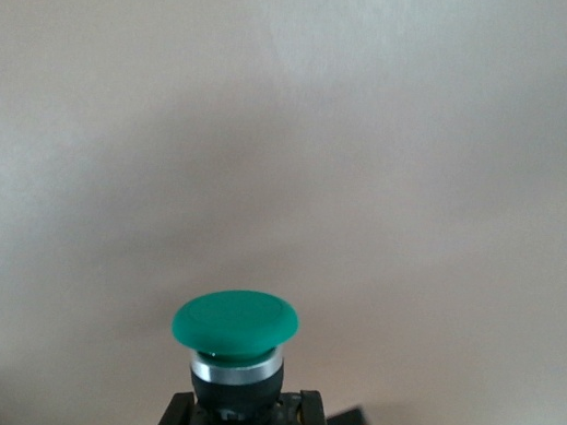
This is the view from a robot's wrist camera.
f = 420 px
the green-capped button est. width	3.8 cm
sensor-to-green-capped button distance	12.4 cm
